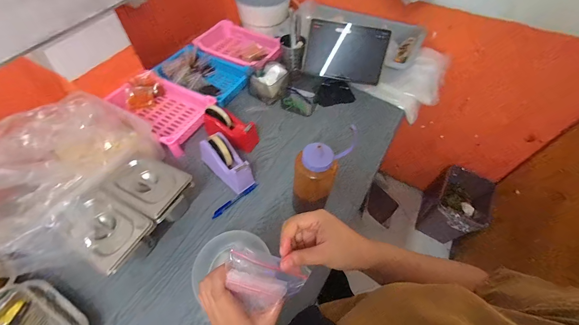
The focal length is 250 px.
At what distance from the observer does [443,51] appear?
1017 mm

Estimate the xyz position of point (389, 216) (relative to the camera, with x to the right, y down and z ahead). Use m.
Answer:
(0.557, 0.301, 1.418)

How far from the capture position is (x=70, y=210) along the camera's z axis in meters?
0.492

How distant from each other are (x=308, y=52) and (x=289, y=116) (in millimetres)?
215

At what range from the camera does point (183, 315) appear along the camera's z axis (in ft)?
1.671

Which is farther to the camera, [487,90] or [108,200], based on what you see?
[487,90]

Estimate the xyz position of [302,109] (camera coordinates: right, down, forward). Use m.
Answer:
(0.041, -0.171, 0.828)

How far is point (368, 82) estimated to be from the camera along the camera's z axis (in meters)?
0.833

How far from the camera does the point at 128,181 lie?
1.856ft

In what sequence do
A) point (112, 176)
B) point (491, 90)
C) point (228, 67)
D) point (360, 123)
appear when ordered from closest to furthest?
point (112, 176), point (360, 123), point (228, 67), point (491, 90)

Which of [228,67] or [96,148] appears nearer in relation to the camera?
[96,148]

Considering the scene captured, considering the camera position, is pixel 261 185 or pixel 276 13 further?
pixel 276 13

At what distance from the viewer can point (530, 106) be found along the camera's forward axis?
923 mm

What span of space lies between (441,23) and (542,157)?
641mm

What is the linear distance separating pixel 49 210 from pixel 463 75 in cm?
135.1

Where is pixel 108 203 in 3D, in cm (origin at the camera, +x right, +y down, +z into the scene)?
(-37.5, 8.5, 52.6)

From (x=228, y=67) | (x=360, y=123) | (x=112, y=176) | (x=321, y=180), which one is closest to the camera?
(x=321, y=180)

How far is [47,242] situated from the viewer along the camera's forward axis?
470mm

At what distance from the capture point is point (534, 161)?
1.016 metres

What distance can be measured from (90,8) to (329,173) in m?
0.709

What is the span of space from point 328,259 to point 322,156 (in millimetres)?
208

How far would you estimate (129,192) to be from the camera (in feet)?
1.785

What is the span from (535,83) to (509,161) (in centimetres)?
34.6
